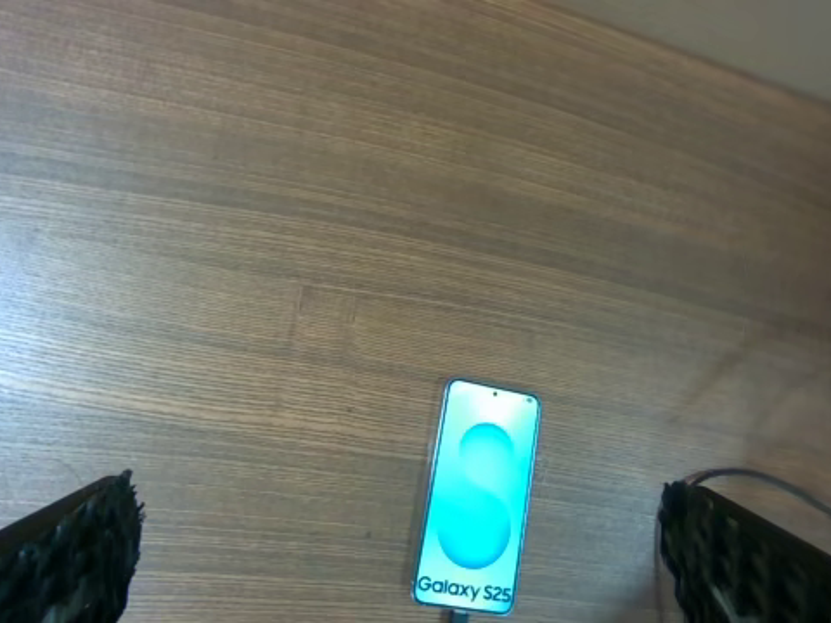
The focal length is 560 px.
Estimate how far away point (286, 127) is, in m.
0.396
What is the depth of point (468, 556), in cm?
36.4
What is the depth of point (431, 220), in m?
0.411
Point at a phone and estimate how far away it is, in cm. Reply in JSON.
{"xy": [476, 502], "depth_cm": 37.3}
